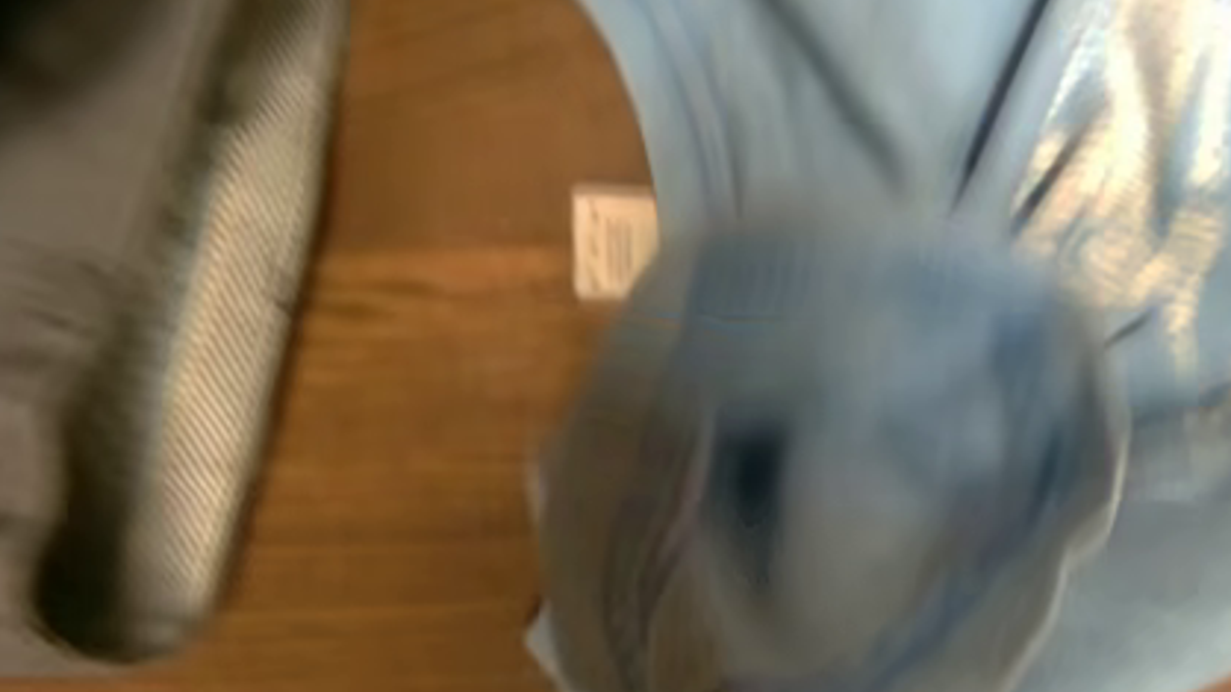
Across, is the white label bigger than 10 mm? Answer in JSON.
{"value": true}
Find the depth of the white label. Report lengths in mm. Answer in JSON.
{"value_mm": 245}
